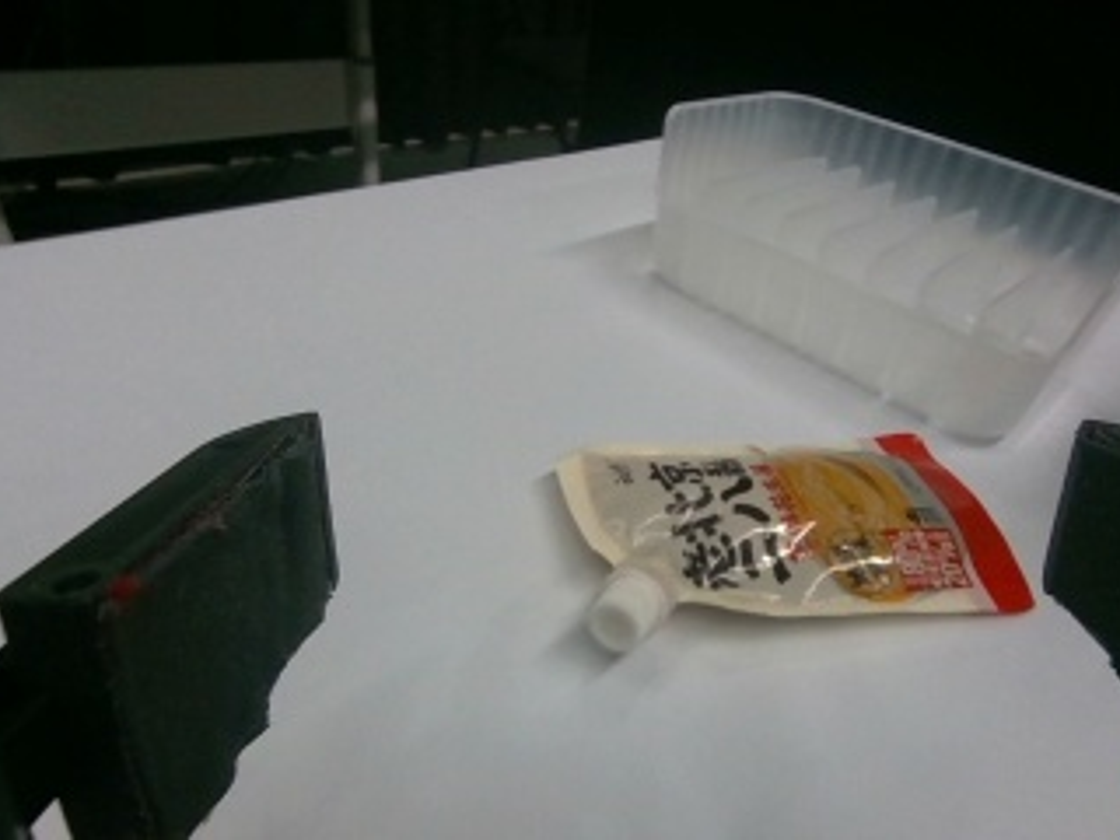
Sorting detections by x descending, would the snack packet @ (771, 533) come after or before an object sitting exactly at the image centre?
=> before
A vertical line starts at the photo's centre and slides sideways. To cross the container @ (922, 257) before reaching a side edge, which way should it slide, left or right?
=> right
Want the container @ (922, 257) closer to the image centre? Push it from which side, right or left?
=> right
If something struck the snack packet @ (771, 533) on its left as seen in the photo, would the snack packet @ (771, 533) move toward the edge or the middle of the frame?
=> the edge
